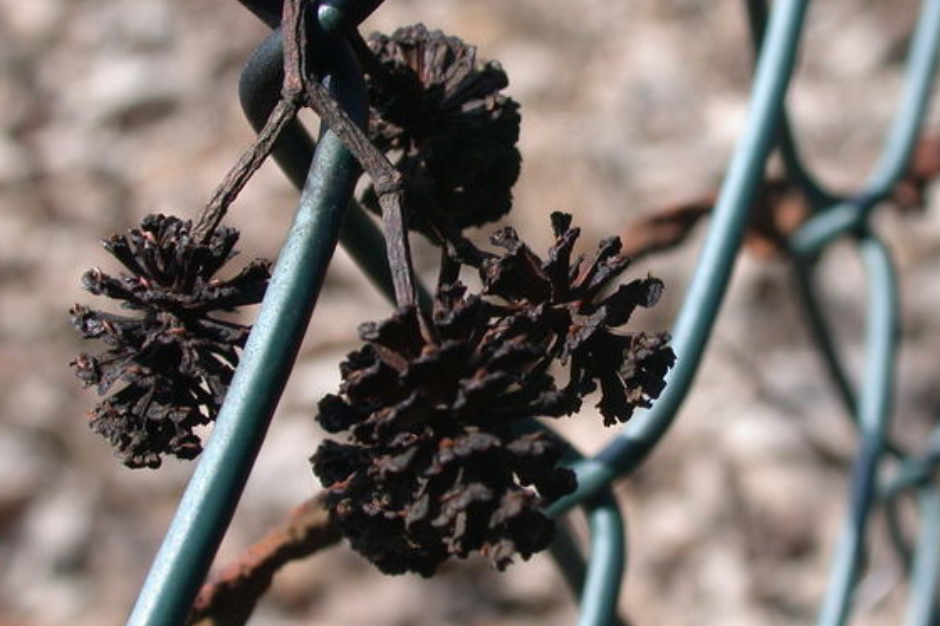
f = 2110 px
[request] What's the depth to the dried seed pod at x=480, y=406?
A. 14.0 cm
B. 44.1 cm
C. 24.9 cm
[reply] A
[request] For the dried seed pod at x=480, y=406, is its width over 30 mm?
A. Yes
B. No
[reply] B
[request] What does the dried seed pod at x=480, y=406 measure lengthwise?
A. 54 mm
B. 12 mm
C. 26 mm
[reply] C
